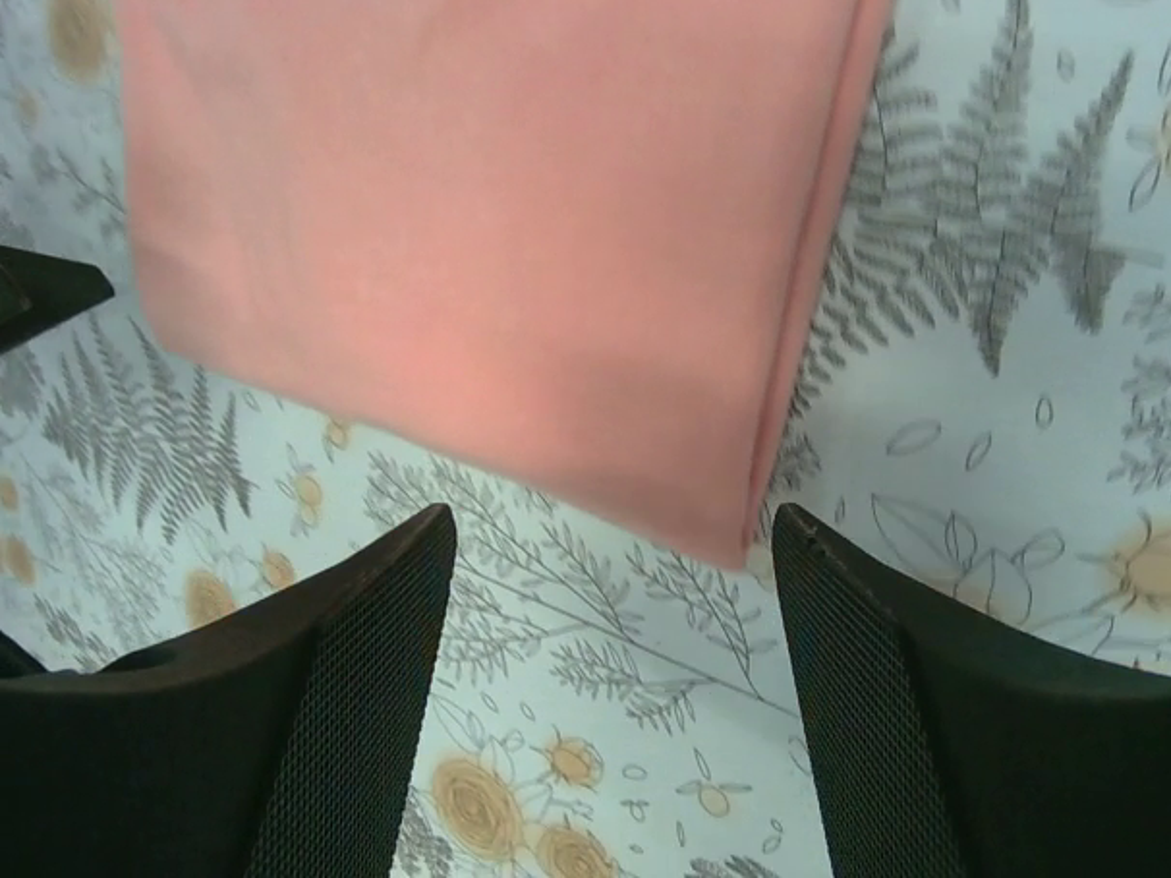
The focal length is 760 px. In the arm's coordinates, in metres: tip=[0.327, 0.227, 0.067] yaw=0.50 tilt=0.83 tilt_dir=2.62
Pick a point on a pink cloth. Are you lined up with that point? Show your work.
Pink cloth: at (495, 205)
Going straight down, the gripper lands at: (693, 475)
Error right in the image ≈ -0.046 m
Error up in the image ≈ 0.063 m
Image right, in the arm's axes = (cos(yaw), sin(yaw)) = (cos(0.50), sin(0.50)) = (0.878, 0.479)
Image up, in the arm's axes = (-sin(yaw), cos(yaw)) = (-0.479, 0.878)
Move = error right × image right + error up × image up = -0.046 × (0.878, 0.479) + 0.063 × (-0.479, 0.878) = (-0.071, 0.033) m
Target = tip + move = (0.327, 0.227) + (-0.071, 0.033) = (0.256, 0.260) m
Distance to move = √((-0.071)² + 0.033²) = 0.078 m
Lined up (within 0.02 m)? 0.078 ≥ 0.02, so no
